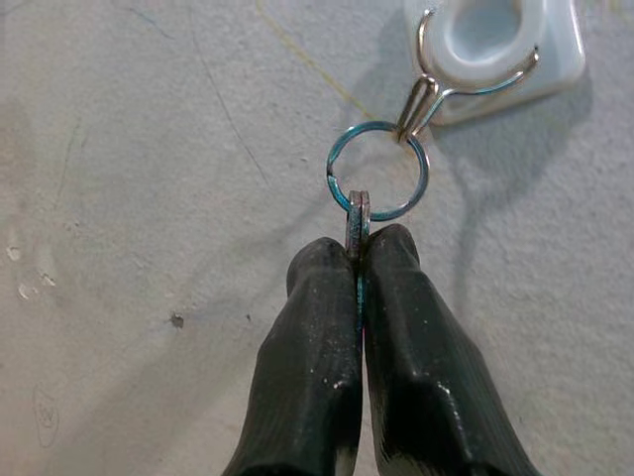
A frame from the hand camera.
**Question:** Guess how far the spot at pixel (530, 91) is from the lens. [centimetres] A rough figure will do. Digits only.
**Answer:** 11

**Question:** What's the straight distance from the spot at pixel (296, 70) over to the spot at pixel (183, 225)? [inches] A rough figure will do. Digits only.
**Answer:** 3

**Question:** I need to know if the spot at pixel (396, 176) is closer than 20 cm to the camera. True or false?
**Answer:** True.

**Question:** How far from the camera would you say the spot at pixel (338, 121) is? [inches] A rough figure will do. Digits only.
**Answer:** 6

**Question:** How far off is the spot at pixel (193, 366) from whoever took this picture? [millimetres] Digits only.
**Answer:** 190

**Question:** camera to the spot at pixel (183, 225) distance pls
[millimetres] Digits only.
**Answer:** 181

